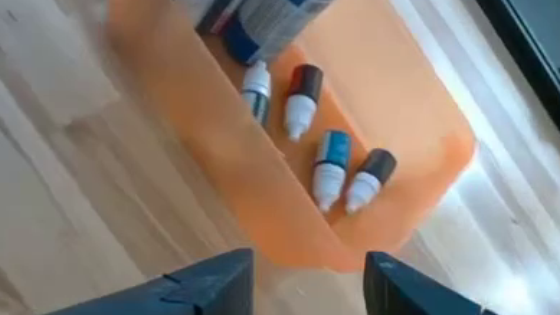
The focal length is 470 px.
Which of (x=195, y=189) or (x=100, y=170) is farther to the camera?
(x=195, y=189)

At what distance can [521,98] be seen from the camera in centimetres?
44.5

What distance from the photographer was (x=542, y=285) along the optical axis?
0.366 m

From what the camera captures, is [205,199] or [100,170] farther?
[205,199]

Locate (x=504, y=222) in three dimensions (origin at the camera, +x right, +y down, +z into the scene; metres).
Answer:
(0.177, 0.052, 0.368)

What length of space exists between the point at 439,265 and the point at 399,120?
10.4cm

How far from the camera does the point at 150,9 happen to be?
0.662ft

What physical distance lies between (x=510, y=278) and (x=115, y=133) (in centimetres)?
30.0

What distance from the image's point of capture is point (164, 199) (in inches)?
9.03

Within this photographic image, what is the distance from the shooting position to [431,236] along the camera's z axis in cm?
31.9

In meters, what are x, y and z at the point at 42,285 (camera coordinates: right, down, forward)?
(-0.099, 0.053, 0.188)

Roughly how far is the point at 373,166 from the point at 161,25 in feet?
0.492

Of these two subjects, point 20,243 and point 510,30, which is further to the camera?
point 510,30

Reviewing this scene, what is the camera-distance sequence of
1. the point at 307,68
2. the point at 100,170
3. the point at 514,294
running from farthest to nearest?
the point at 514,294 > the point at 307,68 > the point at 100,170

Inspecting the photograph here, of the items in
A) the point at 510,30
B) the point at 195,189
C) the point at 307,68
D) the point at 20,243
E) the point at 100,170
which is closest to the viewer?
the point at 20,243

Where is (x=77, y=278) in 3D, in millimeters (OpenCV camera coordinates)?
(-88, 52, 196)

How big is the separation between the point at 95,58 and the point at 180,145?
60 millimetres

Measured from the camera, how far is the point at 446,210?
13.27 inches

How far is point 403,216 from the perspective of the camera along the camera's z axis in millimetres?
252

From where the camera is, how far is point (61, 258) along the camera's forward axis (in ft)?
0.641

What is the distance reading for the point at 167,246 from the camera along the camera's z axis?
222mm

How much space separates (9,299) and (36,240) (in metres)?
0.026

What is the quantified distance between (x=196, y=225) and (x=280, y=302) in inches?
2.38
